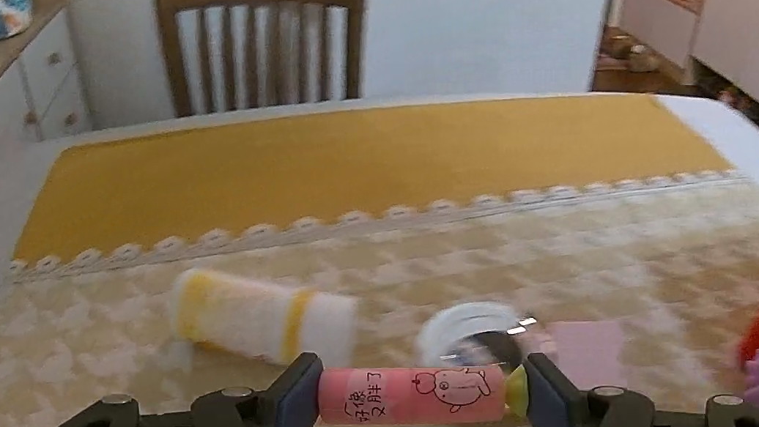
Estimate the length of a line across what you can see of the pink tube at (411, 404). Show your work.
Actual size ≈ 1.5 cm
Endpoints: (411, 369), (412, 424)
Size in pixels = √((412 − 411)² + (424 − 369)²) = 55 px
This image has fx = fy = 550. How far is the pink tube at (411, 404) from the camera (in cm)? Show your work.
Distance from the camera = focal length × actual size ÷ size in pixels = 550 × 1.5 ÷ 55 = 15.0 cm
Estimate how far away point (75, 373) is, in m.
0.28
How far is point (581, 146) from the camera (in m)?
0.51
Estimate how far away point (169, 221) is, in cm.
39.5
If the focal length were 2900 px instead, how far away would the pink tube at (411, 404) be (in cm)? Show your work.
Distance from the camera = focal length × actual size ÷ size in pixels = 2900 × 1.5 ÷ 55 = 79.1 cm
